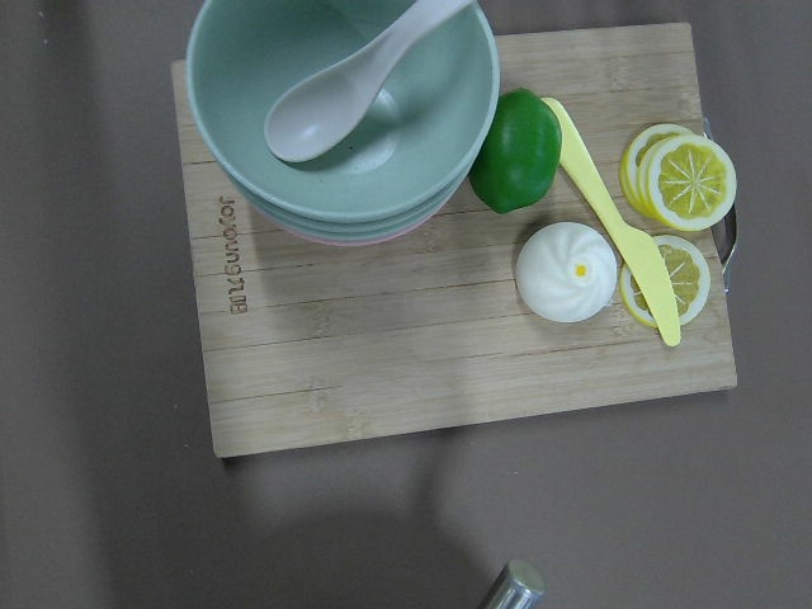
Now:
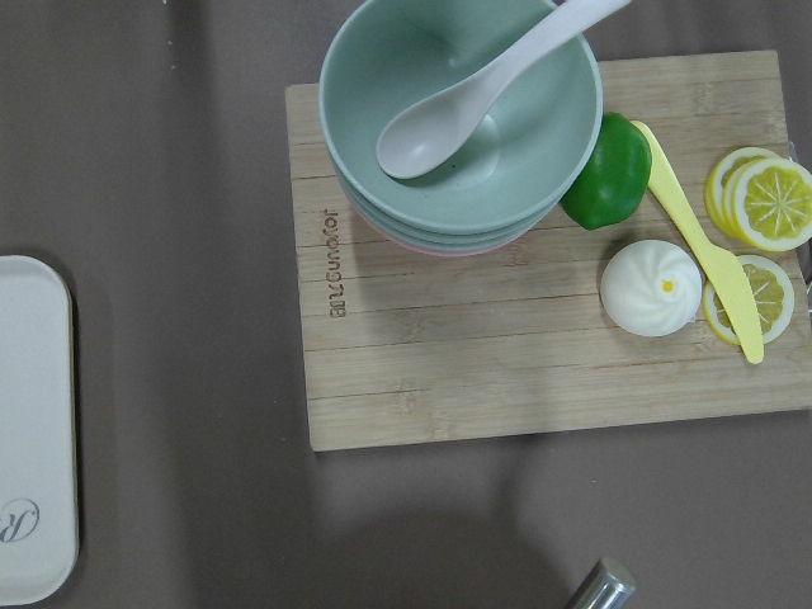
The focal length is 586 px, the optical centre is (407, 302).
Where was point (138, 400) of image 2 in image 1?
[22, 411]
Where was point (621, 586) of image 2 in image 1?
[527, 592]
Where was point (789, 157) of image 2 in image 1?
[704, 134]
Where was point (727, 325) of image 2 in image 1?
[644, 307]
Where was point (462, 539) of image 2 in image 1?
[381, 540]
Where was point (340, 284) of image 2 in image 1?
[240, 278]
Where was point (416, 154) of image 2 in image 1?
[308, 135]
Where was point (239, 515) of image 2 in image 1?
[140, 530]
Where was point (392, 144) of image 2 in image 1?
[282, 124]
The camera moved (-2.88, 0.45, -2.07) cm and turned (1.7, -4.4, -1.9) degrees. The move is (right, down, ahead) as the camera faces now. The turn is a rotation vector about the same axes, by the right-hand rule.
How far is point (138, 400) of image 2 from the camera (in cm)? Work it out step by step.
Match in image 1: (22, 411)
Lens distortion: small
Without the rotation = (22, 411) rotated by (-1.7, 4.4, 1.9) degrees = (78, 412)
Disparity in x = 78 − 138 = -60 px
Pixels from centre = 78 − 407 = -329 px
Depth = (focal length × move right − pixels from centre × move ahead) ÷ disparity = (586 × (-2.88) − (-329) × (-2.07)) ÷ (-60) = (-1687.68 − 681.03) ÷ (-60) = -2368.71 ÷ (-60) = 39.5 cm
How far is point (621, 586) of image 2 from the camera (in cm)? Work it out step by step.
Match in image 1: (527, 592)
Lens distortion: small
Without the rotation = (527, 592) rotated by (-1.7, 4.4, 1.9) degrees = (567, 624)
Disparity in x = 567 − 621 = -54 px
Pixels from centre = 567 − 407 = 160 px
Depth = (focal length × move right − pixels from centre × move ahead) ÷ disparity = (586 × (-2.88) − 160 × (-2.07)) ÷ (-54) = (-1687.68 − (-331.2)) ÷ (-54) = -1356.48 ÷ (-54) = 25.1 cm
